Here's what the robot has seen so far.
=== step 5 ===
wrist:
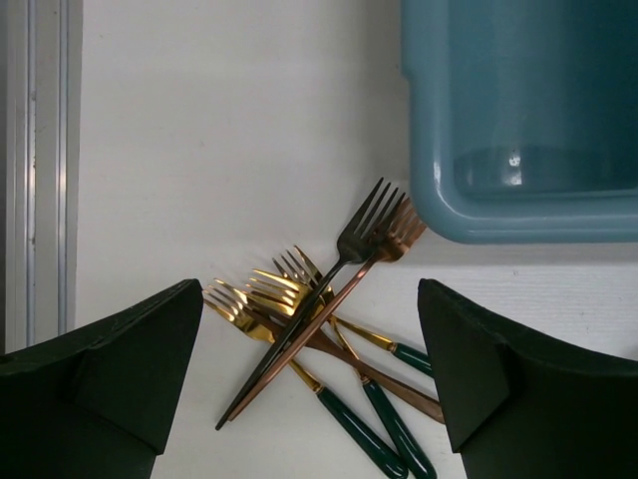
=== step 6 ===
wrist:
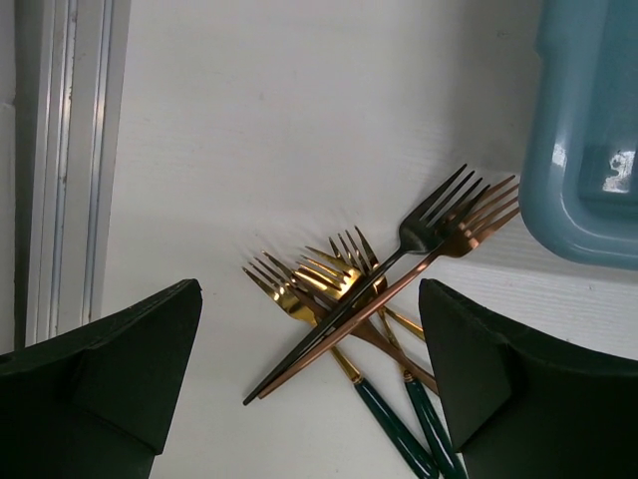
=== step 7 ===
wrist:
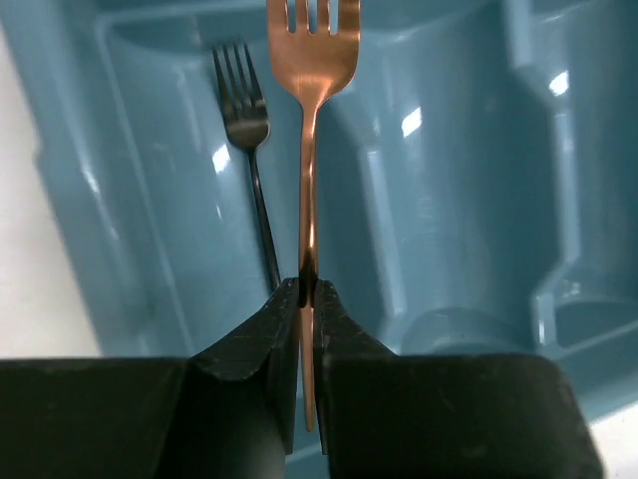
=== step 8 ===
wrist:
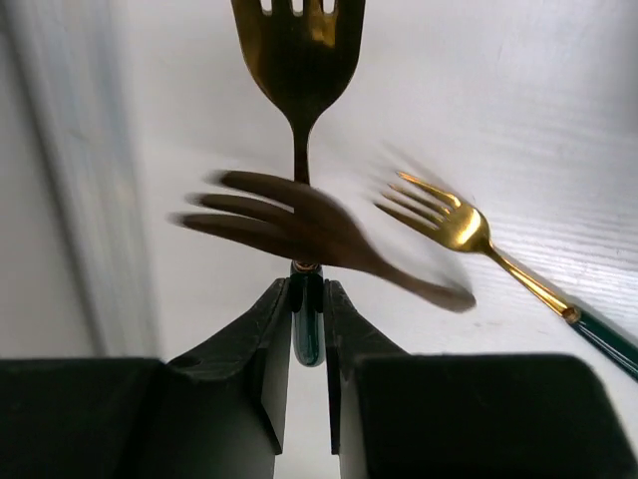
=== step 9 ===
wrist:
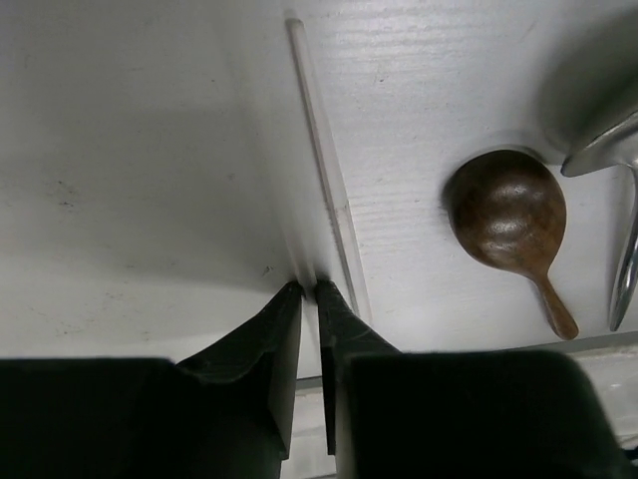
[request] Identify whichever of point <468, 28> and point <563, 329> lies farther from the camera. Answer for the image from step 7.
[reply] Given point <468, 28> and point <563, 329>, the farther one from the lens is point <563, 329>.
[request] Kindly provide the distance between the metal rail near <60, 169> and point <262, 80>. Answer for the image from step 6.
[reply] The actual distance between the metal rail near <60, 169> and point <262, 80> is close to 7.2 inches.
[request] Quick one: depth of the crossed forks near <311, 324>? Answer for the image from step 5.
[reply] Looking through the camera, the crossed forks near <311, 324> are about 10.7 inches away.
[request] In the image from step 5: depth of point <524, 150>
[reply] The z-distance from the camera to point <524, 150> is 10.1 inches.
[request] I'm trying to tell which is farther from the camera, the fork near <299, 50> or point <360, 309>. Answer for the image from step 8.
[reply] Out of the fork near <299, 50> and point <360, 309>, the one further from the camera is point <360, 309>.
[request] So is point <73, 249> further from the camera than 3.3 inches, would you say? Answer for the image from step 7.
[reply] Yes
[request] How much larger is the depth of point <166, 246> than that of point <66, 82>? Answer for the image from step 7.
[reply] Compared with point <66, 82>, point <166, 246> is farther from the lens by 2.6 inches.
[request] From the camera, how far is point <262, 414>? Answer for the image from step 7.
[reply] In camera coordinates, point <262, 414> has a depth of 2.7 inches.
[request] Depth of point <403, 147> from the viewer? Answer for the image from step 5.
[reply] The range from the camera to point <403, 147> is 10.8 inches.
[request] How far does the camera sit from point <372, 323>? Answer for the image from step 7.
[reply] The picture puts point <372, 323> at a depth of 9.1 inches.
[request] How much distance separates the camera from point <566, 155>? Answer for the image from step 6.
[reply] The z-distance from the camera to point <566, 155> is 5.9 inches.
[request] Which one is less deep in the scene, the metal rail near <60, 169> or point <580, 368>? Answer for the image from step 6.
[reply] Of point <580, 368> and the metal rail near <60, 169>, the one nearer the lens is point <580, 368>.
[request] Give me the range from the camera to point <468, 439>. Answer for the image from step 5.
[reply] Along the camera's viewing axis, point <468, 439> is 3.8 inches out.
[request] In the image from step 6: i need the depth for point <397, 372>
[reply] The camera is separated from point <397, 372> by 10.2 inches.
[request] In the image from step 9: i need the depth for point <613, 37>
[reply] From the look of it, point <613, 37> is 3.2 inches from the camera.
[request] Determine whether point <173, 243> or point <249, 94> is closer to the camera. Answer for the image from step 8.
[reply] Measured from the camera, the closer of point <173, 243> and point <249, 94> is point <249, 94>.
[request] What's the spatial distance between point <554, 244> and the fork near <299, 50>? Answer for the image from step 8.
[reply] The distance separating point <554, 244> and the fork near <299, 50> is roughly 5.8 inches.
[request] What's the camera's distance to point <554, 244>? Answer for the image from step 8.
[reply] The distance between the camera and point <554, 244> comes out to 7.2 inches.
